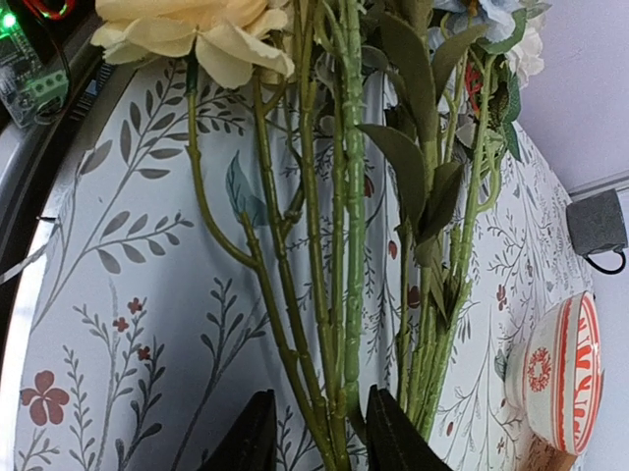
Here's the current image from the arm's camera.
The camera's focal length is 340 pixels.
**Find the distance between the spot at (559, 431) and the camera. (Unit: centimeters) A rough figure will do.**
14 cm

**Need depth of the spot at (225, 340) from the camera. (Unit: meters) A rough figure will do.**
0.10 m

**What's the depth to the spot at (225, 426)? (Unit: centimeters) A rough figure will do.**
9 cm

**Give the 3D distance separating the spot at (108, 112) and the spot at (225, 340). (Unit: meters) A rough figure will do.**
0.08 m

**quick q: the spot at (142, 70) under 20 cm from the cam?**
Yes

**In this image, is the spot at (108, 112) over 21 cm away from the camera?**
No

